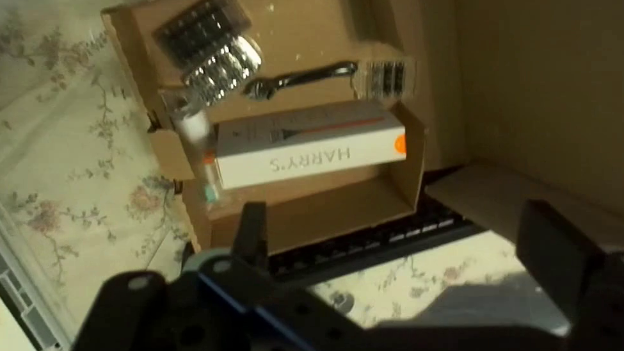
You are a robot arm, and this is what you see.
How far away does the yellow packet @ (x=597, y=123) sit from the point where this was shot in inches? I don't see the yellow packet anywhere in the frame.
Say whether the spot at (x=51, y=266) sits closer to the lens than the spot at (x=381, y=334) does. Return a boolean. False
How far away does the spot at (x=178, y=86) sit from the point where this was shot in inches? It's 20.5 in away.
